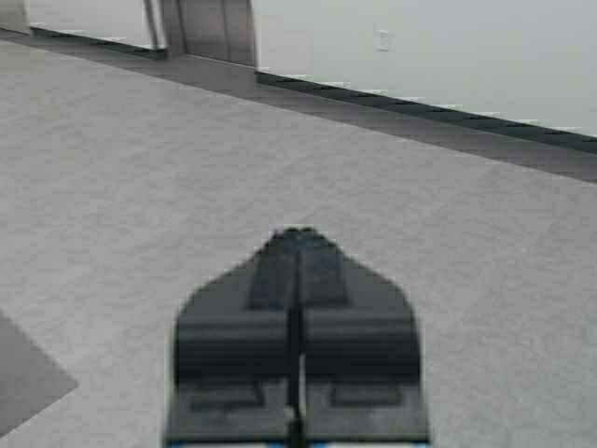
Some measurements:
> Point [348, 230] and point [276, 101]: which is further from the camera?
Point [276, 101]
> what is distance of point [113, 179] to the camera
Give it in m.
Around 2.94 metres
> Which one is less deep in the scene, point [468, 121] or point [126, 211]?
Point [126, 211]
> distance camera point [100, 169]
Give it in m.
Around 3.05 metres
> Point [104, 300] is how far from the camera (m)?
Around 2.08 metres
